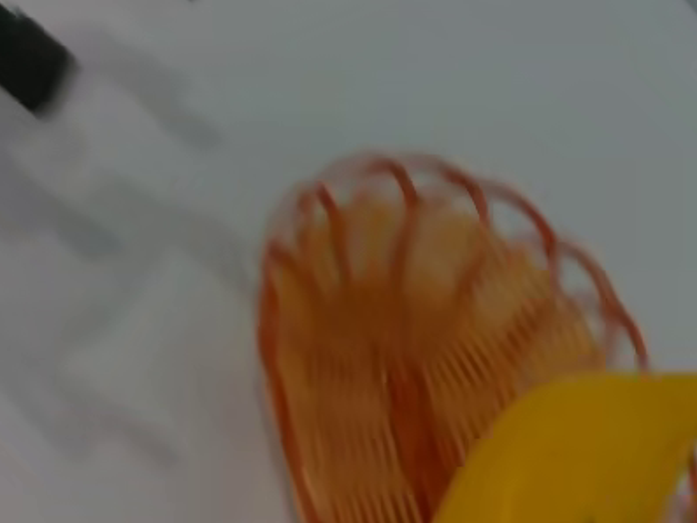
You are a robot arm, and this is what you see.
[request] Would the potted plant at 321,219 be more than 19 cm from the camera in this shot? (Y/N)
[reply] I'd need a view that shows the potted plant, and this one doesn't.
